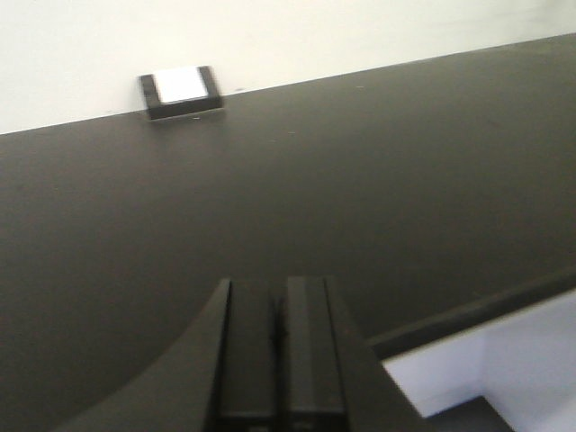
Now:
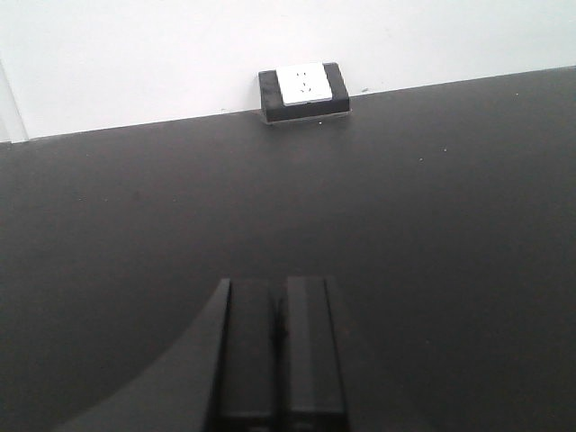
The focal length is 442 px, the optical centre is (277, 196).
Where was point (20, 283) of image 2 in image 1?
out of view
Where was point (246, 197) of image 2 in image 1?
[122, 180]
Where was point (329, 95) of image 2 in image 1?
[204, 94]
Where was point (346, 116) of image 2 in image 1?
[221, 112]
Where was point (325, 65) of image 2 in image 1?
[199, 68]
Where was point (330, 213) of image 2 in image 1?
[193, 185]
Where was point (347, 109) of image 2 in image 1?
[220, 106]
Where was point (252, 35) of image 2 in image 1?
[128, 43]
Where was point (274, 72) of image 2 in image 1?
[152, 75]
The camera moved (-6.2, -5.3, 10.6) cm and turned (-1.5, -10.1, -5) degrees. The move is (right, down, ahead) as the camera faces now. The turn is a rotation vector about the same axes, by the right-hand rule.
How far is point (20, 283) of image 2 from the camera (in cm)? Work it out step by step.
Same point in image 1: out of view, so can't triangulate
Depth ≈ 41.6 cm
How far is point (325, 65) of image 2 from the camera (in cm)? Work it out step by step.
Same point in image 1: (199, 68)
Lens distortion: small
Corrected for the turn = (199, 68) rotated by (1.5, 10.1, 5) degrees = (289, 54)
Shift in x = 289 − 325 = -36 px
Pixels from centre = 289 − 277 = 12 px
Depth = (focal length × move right − pixels from centre × move ahead) / shift = (442 × (-6.2) − 12 × 10.6) / (-36) = (-2740.4 − 127.2) / (-36) = -2867.6 / (-36) = 79.7 cm
